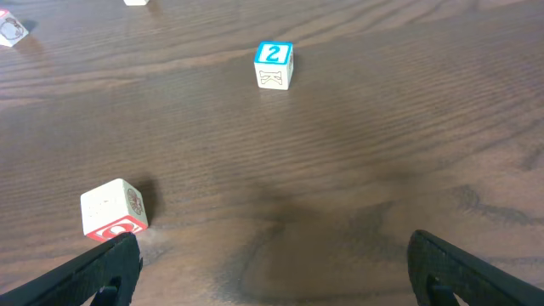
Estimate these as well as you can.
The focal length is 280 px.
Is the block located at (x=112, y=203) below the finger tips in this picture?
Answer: no
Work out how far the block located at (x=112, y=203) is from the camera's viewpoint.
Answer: 18.2 centimeters
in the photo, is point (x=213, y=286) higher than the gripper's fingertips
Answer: no
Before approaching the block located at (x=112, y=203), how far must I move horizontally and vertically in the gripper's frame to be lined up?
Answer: left 10.5 centimeters, then down 3.6 centimeters
